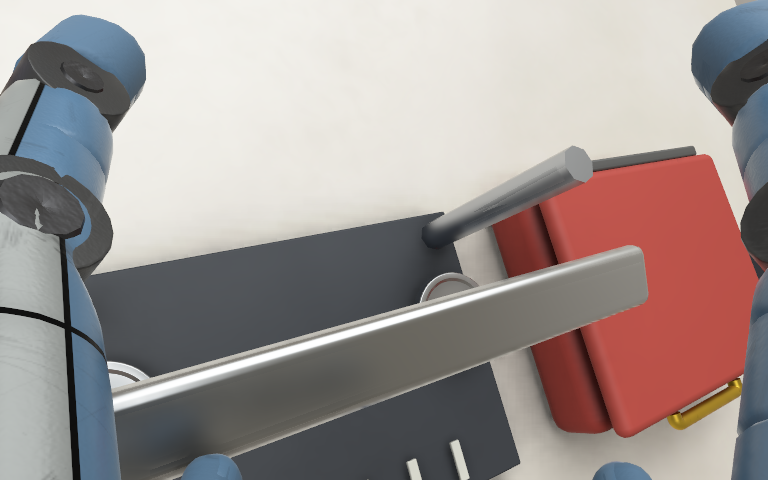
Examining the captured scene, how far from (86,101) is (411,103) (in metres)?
0.466

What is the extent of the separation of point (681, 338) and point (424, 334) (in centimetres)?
35.8

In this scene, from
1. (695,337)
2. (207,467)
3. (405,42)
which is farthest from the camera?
(405,42)

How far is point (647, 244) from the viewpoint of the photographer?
0.502m

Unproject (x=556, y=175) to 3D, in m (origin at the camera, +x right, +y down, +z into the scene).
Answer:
(0.104, -0.039, 0.333)

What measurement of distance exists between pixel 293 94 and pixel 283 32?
6.0 cm

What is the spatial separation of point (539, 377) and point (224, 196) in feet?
1.071

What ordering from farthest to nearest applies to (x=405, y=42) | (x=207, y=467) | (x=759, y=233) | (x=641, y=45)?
1. (x=641, y=45)
2. (x=405, y=42)
3. (x=207, y=467)
4. (x=759, y=233)

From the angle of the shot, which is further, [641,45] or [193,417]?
[641,45]

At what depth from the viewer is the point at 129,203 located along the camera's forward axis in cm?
39.0

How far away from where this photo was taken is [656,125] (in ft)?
2.323

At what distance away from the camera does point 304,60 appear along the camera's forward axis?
19.21 inches

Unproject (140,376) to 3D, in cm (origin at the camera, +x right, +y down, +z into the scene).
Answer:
(-14.5, 8.1, 32.9)

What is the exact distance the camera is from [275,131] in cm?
45.7

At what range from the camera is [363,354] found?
0.720 feet

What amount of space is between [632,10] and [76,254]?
33.22 inches

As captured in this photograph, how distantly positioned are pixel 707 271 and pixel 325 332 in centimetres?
46.1

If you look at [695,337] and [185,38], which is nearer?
[185,38]

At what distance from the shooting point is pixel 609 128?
0.662 meters

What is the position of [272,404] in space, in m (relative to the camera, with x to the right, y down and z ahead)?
(-0.040, 0.060, 0.200)

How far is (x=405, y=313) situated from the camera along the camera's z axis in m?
0.233

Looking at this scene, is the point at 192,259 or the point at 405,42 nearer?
the point at 192,259

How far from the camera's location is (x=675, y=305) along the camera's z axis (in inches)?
19.61
